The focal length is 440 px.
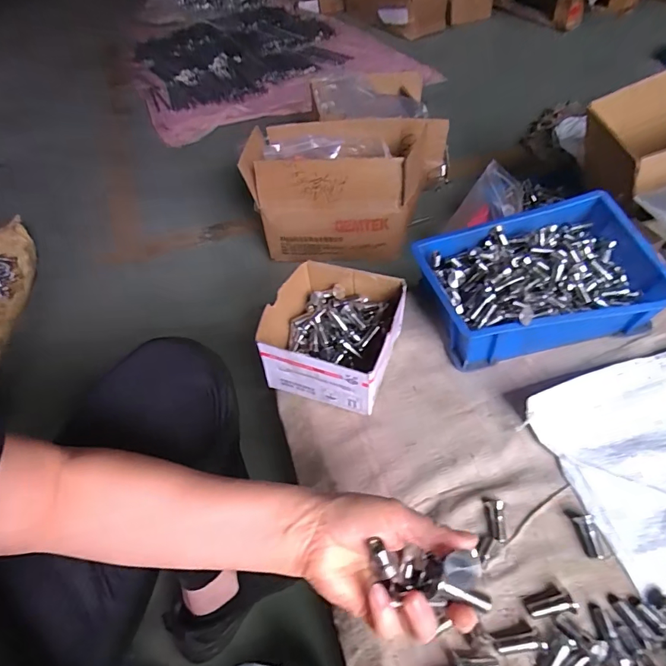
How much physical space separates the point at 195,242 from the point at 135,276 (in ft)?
0.755

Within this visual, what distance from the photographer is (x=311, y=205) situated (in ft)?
3.481

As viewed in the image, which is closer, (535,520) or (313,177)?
(535,520)

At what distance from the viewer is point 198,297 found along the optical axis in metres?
1.396

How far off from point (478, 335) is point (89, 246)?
4.459 feet

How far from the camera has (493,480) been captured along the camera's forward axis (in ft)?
1.473

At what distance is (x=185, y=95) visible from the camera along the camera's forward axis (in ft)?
7.879

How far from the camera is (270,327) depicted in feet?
1.723

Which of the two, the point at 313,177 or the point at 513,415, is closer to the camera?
the point at 513,415

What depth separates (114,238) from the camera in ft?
4.690

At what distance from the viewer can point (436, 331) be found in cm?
57.7

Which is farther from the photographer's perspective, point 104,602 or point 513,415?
point 513,415

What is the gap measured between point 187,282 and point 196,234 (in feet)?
0.504

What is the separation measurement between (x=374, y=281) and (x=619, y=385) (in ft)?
0.984

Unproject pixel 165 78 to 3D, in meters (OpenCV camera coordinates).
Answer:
(-0.884, -1.349, 2.347)

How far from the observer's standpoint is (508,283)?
1.694ft

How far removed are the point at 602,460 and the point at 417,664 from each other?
0.263m

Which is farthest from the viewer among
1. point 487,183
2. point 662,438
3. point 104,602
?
point 487,183

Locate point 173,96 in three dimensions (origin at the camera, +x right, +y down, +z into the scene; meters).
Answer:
(-0.868, -1.289, 2.416)

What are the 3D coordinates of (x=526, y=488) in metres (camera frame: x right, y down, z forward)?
(0.191, 0.153, 0.437)

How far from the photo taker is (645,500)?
41.9 centimetres

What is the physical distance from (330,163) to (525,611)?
0.906 metres

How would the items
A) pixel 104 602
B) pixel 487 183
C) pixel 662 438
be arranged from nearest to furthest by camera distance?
pixel 104 602
pixel 662 438
pixel 487 183
